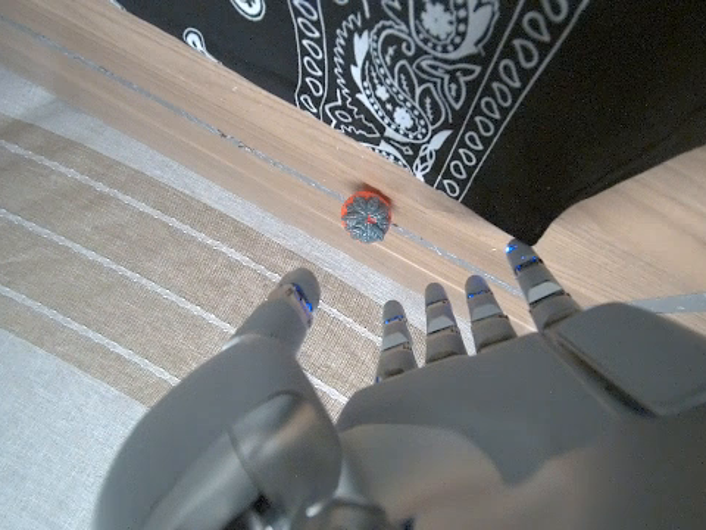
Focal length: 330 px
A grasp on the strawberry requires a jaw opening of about 0.041 m.
